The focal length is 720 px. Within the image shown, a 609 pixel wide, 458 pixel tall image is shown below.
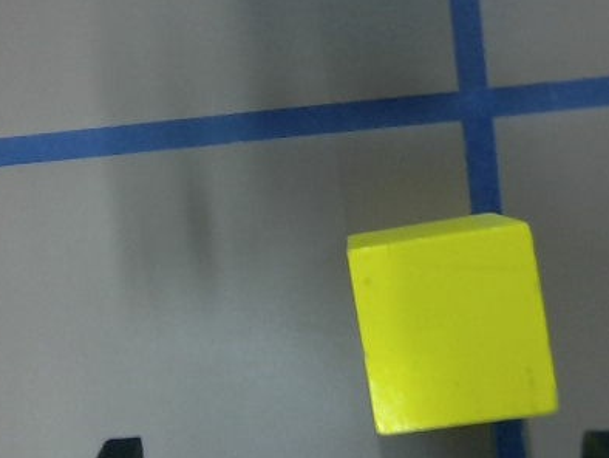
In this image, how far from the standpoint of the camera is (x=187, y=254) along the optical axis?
244 mm

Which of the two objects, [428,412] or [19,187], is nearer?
[428,412]

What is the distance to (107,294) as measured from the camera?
0.807ft

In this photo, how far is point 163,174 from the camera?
242 mm

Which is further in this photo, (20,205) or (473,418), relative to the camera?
(20,205)

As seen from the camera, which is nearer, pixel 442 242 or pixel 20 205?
pixel 442 242

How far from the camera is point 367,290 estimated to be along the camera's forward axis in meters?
0.194

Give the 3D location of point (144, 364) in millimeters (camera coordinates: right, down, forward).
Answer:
(-55, 46, 247)

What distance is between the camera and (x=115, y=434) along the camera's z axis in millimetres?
249

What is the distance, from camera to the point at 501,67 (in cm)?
23.4

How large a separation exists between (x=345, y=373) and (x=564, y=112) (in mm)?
113

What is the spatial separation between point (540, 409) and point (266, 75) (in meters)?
0.133

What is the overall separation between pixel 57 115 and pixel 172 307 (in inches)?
2.99

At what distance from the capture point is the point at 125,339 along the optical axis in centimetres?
24.7

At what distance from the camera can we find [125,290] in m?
0.245

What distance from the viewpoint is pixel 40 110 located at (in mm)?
242

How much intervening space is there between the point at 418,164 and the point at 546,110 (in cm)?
4.5

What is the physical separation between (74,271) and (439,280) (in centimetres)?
12.6

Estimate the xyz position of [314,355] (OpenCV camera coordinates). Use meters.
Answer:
(0.003, 0.042, 0.244)

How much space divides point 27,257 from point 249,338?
0.081m

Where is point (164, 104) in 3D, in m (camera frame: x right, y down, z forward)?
(-0.047, -0.042, 0.241)
